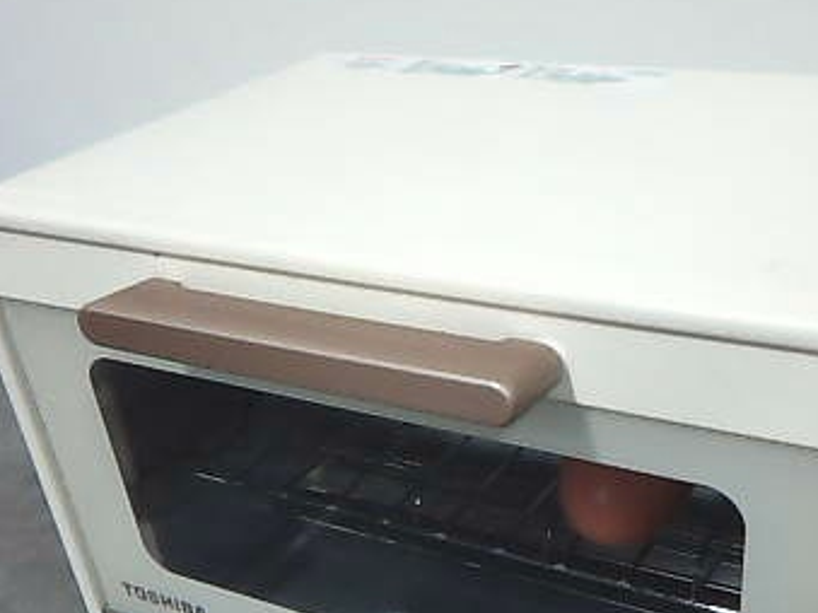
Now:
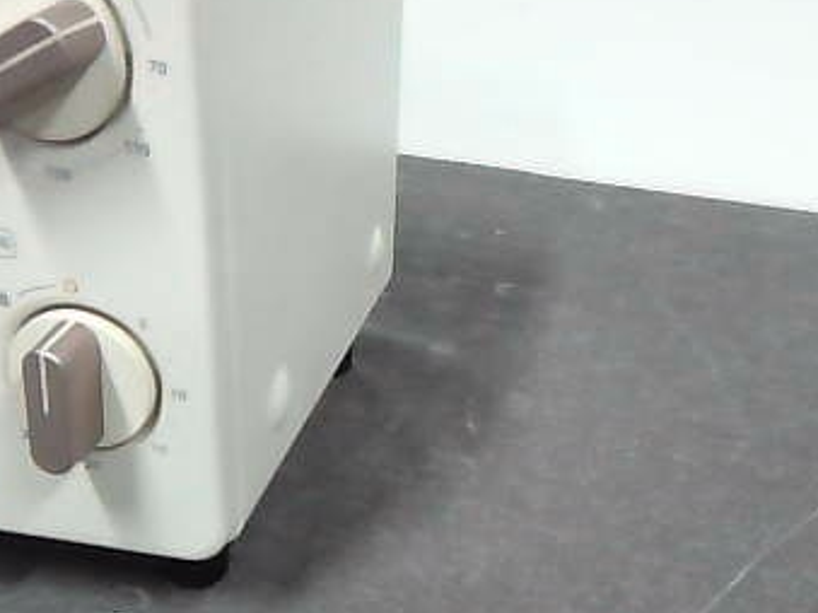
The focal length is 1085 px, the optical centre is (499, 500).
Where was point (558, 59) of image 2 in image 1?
out of view
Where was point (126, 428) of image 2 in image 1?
out of view
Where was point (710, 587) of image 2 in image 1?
out of view
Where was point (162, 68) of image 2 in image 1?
out of view
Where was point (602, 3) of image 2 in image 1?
out of view
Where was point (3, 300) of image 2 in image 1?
out of view
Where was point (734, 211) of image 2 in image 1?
out of view
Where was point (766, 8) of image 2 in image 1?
out of view
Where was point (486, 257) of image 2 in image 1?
out of view
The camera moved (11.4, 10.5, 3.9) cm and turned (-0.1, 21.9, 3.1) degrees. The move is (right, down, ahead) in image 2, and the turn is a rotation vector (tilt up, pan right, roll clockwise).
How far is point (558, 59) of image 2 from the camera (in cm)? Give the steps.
In image 1: out of view, so can't triangulate
Estimated depth ~ 65.1 cm
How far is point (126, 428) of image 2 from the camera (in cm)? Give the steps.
In image 1: out of view, so can't triangulate
Estimated depth ~ 26.6 cm
